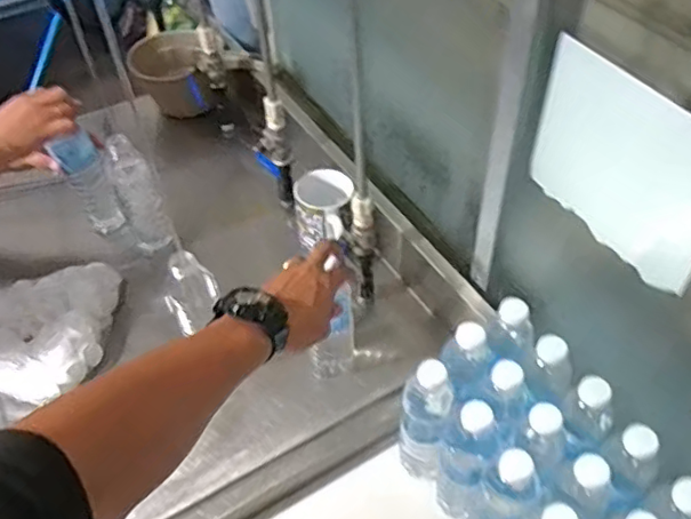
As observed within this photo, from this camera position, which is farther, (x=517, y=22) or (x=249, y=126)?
(x=249, y=126)

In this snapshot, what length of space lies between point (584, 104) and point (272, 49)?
2.676ft

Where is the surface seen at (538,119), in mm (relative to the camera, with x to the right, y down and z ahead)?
(192, -139, 640)

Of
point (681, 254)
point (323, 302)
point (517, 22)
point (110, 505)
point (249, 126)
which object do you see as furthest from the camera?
point (249, 126)

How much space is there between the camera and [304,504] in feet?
2.560

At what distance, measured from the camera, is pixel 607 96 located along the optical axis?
550 millimetres

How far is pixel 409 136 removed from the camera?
992 mm

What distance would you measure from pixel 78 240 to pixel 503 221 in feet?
2.236

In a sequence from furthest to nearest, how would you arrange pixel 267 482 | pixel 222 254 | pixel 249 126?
pixel 249 126
pixel 222 254
pixel 267 482

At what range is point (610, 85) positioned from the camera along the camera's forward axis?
54.4 centimetres

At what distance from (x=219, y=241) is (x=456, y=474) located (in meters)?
0.557

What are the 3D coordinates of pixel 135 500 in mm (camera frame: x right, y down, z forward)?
(-141, 162, 437)

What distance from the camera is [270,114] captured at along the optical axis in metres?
0.952

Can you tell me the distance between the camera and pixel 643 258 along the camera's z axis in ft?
1.891

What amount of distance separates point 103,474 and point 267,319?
20.5 centimetres

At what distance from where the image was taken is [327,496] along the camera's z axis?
0.789 m

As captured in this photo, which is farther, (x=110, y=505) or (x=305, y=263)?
(x=305, y=263)

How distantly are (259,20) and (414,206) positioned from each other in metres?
0.494

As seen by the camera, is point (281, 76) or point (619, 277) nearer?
point (619, 277)

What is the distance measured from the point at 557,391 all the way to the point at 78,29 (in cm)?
152.6

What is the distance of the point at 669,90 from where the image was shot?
0.784 m

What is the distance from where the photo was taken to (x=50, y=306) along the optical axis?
0.918 metres

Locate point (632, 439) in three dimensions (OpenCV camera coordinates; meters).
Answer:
(0.285, 0.179, 0.627)
